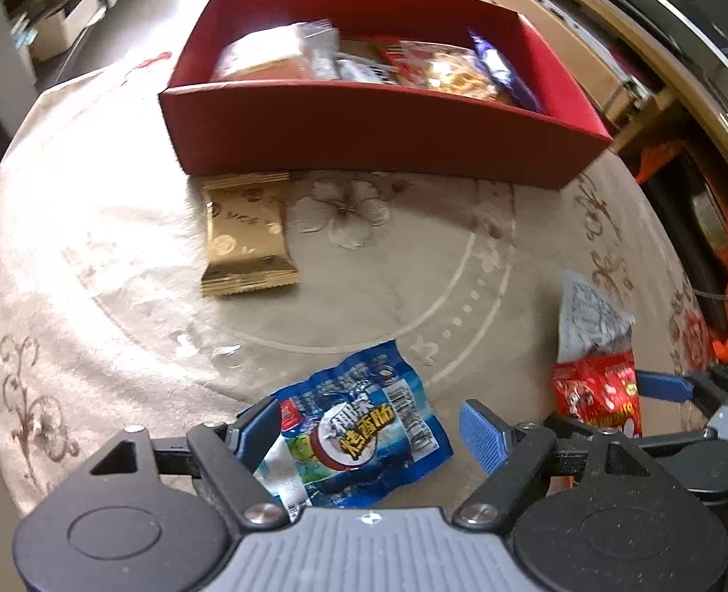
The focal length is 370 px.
[request] I want the one farther from the camera, point 295,133 or point 513,216.
[reply] point 513,216
[request] What's the distance from my viewpoint to point 377,54? A rough figure will do.
[reply] ~27 cm
[request] Say the depth of point 271,334. A rough figure will do.
[reply] ~17 cm
